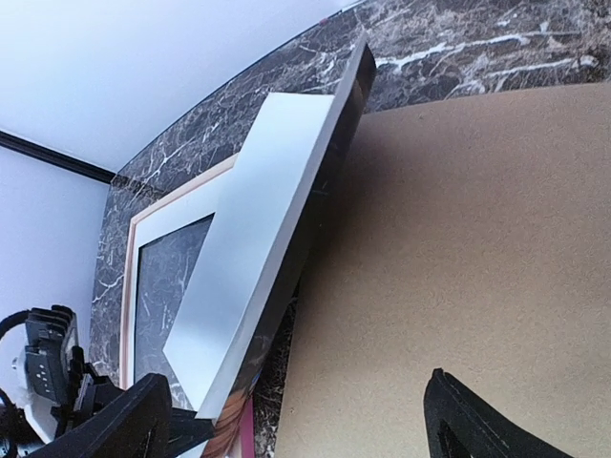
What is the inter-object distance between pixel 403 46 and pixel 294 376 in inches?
13.88

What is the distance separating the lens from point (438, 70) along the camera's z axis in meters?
0.267

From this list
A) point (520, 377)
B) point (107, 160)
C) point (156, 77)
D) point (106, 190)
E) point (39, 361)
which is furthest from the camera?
point (106, 190)

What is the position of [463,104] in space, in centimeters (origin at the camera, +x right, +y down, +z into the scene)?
(14.4, -10.8, 24.3)

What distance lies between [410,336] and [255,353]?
0.119 m

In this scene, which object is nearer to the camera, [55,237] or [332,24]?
[332,24]

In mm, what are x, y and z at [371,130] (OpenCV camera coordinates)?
(72, -96, 300)

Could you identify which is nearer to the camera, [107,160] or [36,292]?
[36,292]

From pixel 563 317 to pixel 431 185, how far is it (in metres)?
0.144

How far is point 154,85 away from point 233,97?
19.1 cm

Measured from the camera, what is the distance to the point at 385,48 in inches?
12.42

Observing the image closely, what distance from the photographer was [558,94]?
0.187 meters

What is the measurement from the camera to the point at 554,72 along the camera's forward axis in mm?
193

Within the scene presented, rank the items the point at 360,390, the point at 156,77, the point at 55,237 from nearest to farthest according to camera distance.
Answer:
the point at 360,390, the point at 156,77, the point at 55,237

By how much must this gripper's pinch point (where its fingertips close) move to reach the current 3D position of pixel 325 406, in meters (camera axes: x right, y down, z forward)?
(0.024, 0.103, 0.163)

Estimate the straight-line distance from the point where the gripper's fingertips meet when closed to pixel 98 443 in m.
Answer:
0.060

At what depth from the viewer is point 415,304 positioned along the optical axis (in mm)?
234

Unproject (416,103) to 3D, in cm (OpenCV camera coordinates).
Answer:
(11.2, -11.8, 27.7)

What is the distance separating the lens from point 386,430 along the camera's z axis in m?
0.217

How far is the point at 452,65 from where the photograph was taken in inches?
10.15

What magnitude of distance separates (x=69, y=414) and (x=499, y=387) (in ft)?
0.943

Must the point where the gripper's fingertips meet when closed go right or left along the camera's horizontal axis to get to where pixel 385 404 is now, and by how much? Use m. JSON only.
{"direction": "right", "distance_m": 0.069}

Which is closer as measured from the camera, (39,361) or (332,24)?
(39,361)

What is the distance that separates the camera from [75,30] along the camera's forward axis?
388 mm

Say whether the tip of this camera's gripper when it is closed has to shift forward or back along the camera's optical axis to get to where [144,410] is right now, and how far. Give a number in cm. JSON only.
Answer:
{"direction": "back", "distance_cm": 1.8}

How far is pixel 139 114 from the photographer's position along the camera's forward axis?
2.029ft

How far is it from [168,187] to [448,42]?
1.603ft
